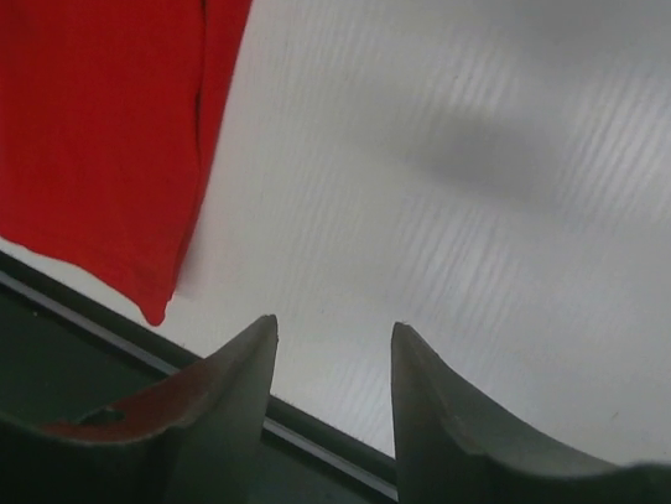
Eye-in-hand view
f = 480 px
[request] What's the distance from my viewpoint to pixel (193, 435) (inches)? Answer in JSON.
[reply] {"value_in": 3.0}
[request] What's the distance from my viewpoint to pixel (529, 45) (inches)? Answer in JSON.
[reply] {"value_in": 7.5}
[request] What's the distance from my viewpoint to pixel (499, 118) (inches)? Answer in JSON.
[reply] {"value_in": 8.0}
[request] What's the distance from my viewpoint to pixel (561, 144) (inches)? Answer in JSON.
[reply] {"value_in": 7.8}
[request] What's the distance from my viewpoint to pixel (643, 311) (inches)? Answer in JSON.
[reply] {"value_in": 8.3}
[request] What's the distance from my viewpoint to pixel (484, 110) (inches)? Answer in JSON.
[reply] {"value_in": 8.0}
